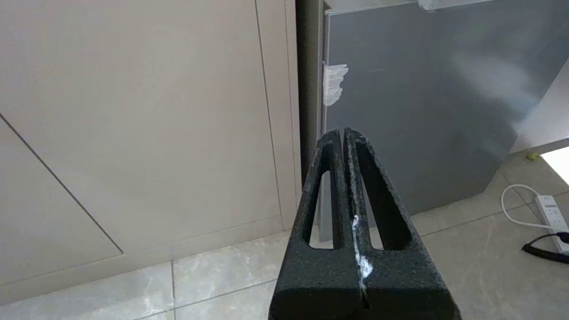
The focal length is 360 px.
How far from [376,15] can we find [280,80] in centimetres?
23.6

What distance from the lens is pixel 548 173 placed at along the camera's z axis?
1.249 meters

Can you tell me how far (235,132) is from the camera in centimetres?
79.3

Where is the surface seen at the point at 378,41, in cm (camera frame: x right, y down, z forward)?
(16.5, -20.6, 60.4)

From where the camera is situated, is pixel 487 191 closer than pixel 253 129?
No

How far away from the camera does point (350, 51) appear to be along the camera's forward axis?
607 millimetres

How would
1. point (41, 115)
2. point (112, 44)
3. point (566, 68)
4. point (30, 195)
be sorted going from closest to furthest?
point (112, 44) < point (41, 115) < point (30, 195) < point (566, 68)

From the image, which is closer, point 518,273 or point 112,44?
point 112,44

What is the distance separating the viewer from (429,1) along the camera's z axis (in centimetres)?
42.8

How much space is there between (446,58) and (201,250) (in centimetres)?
87.6

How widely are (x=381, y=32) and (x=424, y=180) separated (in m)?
0.560

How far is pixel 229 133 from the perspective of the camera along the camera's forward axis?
0.790 m

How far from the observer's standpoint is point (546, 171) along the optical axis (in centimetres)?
125.3

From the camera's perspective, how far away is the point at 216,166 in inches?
33.88

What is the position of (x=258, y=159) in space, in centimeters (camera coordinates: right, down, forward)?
(-6.2, -0.1, 88.6)

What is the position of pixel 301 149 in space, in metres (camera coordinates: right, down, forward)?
(0.048, -0.028, 0.953)

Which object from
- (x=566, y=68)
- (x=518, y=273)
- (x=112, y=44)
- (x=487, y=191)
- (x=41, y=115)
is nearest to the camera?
(x=112, y=44)

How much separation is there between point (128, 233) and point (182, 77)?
1.653 feet

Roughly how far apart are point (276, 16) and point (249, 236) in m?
0.730

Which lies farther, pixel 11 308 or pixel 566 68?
pixel 11 308

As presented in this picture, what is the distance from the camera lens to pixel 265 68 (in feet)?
2.260

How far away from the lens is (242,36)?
2.053 feet

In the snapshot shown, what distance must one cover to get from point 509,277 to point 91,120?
116.4 centimetres
